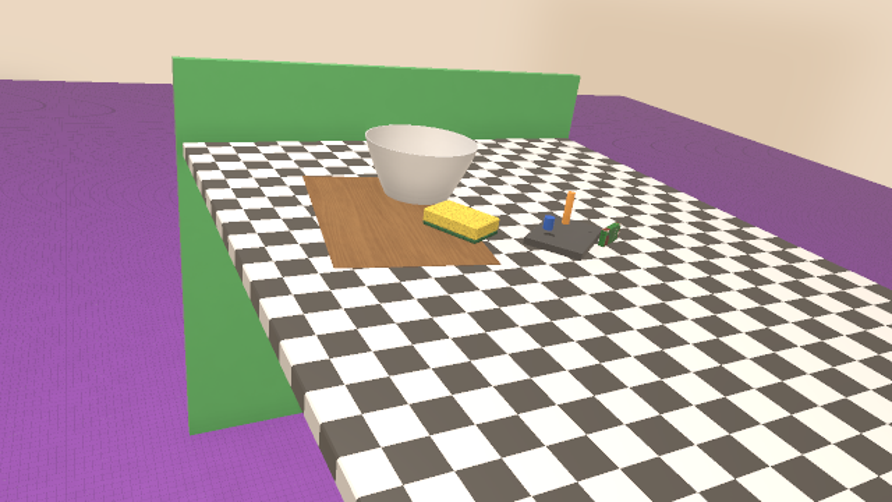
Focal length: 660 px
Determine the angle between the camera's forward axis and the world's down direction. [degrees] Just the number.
66

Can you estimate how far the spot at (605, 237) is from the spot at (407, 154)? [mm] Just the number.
343

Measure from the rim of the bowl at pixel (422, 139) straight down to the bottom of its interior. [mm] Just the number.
95

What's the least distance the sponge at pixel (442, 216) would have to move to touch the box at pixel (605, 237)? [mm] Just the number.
164

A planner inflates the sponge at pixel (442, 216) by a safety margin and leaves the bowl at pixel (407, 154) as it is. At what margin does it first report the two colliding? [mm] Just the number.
32

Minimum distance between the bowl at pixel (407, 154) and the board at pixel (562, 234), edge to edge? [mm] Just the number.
158

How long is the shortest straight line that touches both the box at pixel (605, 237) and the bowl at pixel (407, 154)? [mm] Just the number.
248

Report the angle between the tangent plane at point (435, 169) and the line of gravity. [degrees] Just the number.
20

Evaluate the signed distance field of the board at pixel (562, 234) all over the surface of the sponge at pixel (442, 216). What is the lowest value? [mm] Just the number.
47

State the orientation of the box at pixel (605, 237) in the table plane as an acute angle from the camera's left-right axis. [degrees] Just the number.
53

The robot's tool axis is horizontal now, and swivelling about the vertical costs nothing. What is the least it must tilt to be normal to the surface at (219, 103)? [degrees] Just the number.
0

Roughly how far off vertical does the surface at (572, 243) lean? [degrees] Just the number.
89

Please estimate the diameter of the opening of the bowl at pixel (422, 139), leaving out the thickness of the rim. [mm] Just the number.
194

